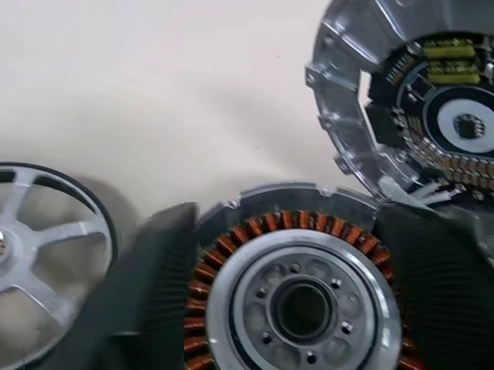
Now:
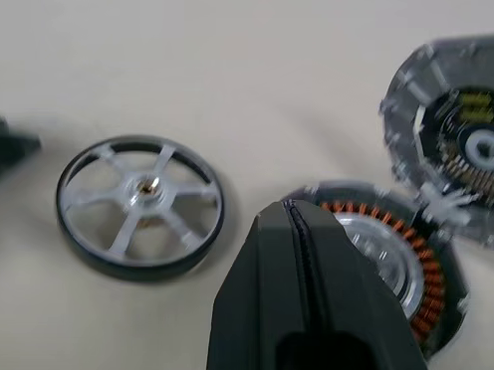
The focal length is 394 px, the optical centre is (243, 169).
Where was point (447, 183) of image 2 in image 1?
[414, 175]
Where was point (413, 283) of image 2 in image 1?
[386, 330]
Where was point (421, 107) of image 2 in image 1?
[364, 72]
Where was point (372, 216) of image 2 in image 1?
[317, 229]
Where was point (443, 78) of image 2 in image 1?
[393, 22]
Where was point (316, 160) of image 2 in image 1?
[237, 153]
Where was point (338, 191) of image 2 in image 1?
[268, 198]
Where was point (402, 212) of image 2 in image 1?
[358, 215]
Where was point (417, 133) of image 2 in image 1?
[363, 110]
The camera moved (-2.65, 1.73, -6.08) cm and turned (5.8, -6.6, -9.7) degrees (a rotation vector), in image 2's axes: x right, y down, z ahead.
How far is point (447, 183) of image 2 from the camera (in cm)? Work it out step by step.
In image 1: (414, 175)
Lens distortion: small
Without the rotation = (414, 175) rotated by (-5.8, 6.6, 9.7) degrees = (466, 251)
Parallax in y = 251 - 183 = 68 px
Pixels from centre = 251 - 169 = 82 px
Depth = (focal length * move down - pixels from centre * move ahead) / parallax = (394 * 1.73 - 82 * (-6.08)) / 68 = (681.62 - (-498.56)) / 68 = 1180.18 / 68 = 17.4 cm
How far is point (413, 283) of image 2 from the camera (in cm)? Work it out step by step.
In image 1: (386, 330)
Lens distortion: small
Without the rotation = (386, 330) rotated by (-5.8, 6.6, 9.7) degrees = (413, 417)
Parallax in y = 417 - 283 = 134 px
Pixels from centre = 417 - 169 = 248 px
Depth = (focal length * move down - pixels from centre * move ahead) / parallax = (394 * 1.73 - 248 * (-6.08)) / 134 = (681.62 - (-1507.84)) / 134 = 2189.46 / 134 = 16.3 cm
